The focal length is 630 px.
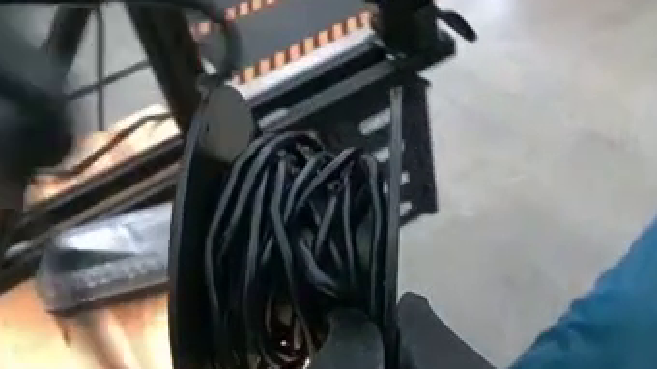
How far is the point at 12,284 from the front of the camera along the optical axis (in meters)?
0.533

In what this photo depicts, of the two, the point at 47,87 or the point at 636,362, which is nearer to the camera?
the point at 47,87

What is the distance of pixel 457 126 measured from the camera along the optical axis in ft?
5.821

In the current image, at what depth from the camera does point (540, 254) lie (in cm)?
136.6

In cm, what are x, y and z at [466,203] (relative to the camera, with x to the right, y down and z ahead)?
(33.8, 4.9, 153.3)

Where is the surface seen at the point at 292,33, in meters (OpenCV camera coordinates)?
(-0.129, -0.539, 2.290)

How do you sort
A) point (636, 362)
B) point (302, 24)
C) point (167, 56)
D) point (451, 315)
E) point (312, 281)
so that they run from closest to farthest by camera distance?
1. point (312, 281)
2. point (167, 56)
3. point (636, 362)
4. point (451, 315)
5. point (302, 24)

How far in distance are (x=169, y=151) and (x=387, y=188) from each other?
20.57 inches

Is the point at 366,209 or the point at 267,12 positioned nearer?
the point at 366,209

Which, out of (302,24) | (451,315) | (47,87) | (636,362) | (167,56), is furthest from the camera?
(302,24)

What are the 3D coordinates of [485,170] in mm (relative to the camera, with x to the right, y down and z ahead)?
(402, -33, 1607)

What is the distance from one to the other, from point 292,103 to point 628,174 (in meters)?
1.141

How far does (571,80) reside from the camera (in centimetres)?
183.6

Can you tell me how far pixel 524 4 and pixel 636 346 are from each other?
5.950 ft

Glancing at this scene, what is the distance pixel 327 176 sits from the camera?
0.119m

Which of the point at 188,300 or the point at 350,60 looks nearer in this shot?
the point at 188,300

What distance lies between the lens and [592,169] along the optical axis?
5.039ft

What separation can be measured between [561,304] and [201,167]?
1267mm

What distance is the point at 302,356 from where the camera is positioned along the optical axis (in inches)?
4.53

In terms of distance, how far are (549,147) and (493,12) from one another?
0.786m

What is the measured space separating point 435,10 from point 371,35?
0.277 feet

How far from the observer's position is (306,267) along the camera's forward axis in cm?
11.1

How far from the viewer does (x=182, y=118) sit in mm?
550
